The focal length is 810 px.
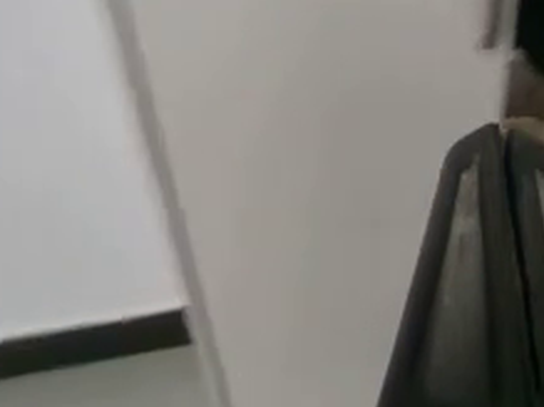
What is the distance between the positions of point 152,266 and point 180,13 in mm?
581

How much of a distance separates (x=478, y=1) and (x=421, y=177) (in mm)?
149

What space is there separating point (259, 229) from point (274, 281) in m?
0.064

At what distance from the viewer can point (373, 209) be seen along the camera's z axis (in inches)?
24.29

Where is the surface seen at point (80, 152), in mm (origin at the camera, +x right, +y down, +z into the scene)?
(-192, -54, 895)

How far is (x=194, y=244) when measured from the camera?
60.6 centimetres

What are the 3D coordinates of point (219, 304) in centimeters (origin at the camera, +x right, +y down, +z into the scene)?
(-3.7, 7.8, 65.7)

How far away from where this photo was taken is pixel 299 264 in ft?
2.111

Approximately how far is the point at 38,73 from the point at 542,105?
0.518 metres

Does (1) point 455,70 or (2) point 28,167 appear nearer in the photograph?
(1) point 455,70

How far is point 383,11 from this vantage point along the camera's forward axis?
49.6cm

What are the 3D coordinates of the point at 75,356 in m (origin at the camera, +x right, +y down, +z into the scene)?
(-0.243, 0.194, 1.108)

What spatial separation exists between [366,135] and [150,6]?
17.3cm

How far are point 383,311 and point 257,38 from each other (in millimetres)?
308

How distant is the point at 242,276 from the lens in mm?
641

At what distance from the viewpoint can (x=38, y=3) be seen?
777 millimetres

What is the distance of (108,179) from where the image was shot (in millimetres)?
926

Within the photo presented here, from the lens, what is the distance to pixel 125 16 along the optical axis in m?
0.471

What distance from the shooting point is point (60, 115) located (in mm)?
861
